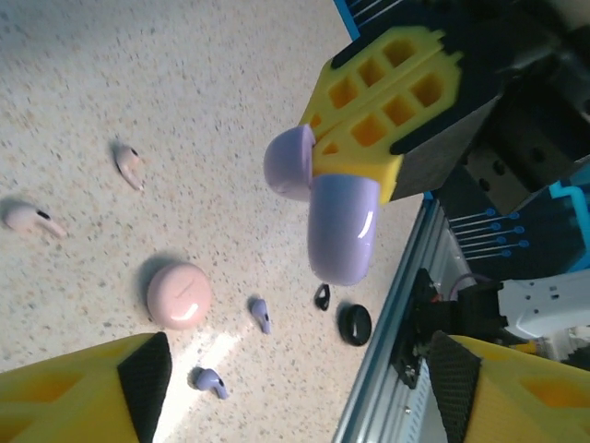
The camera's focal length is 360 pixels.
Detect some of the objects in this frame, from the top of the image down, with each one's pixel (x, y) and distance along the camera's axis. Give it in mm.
1. pink earbud: [126, 158]; 255 mm
2. pink earbud: [22, 217]; 202 mm
3. pink earbud case: [180, 294]; 255 mm
4. black earbud: [322, 300]; 400 mm
5. lavender earbud: [259, 310]; 326 mm
6. lavender earbud: [207, 379]; 269 mm

